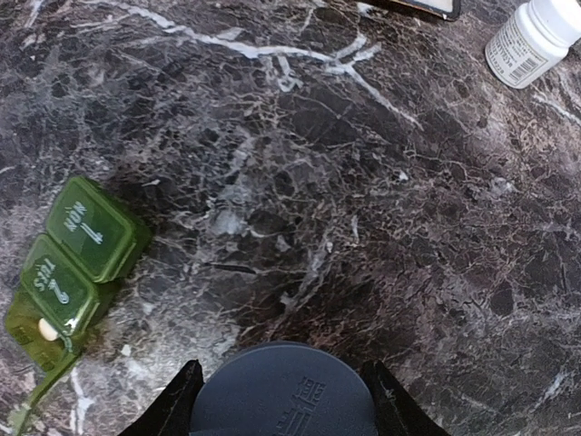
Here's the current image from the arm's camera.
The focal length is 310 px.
Horizontal position check: is the round dark cap at (282,404) right or left of the box at (68,263) in the image?
right
Moving the box at (68,263) toward the round dark cap at (282,404): up or down, as seen in the picture?
down
